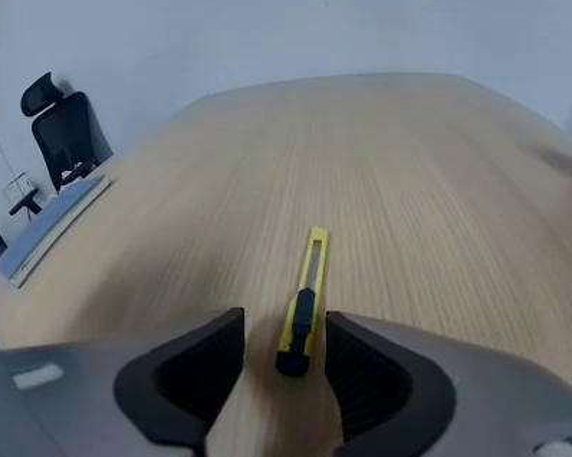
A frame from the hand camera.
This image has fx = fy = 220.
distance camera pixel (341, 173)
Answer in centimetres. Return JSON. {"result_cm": 20.4}
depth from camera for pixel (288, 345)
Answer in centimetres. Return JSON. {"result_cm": 10.1}
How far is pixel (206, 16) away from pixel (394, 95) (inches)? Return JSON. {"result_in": 27.8}
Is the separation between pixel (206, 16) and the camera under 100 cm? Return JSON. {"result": true}
